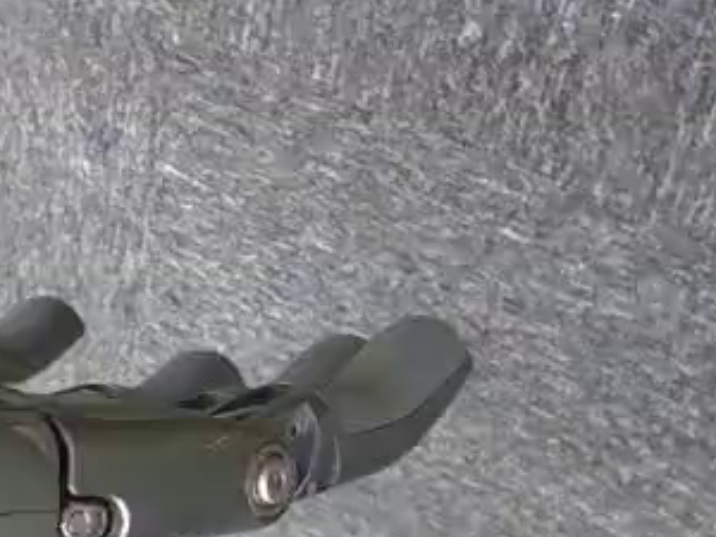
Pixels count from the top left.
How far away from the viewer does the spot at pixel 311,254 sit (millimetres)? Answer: 796 millimetres
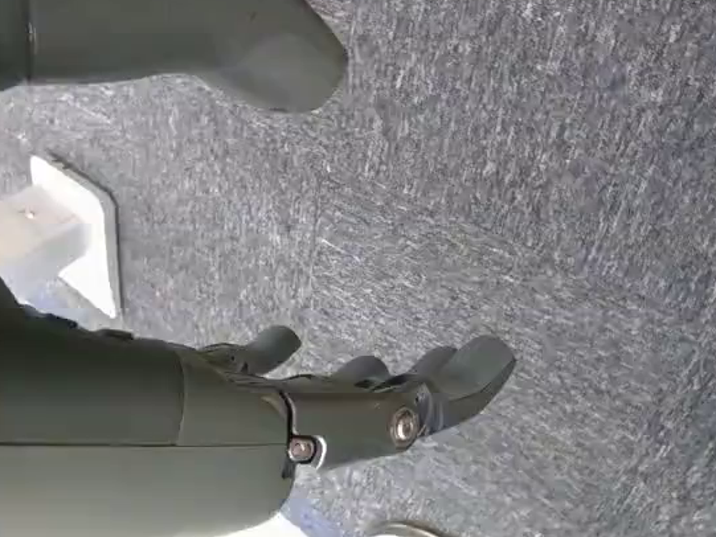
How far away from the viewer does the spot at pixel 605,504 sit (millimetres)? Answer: 742 millimetres
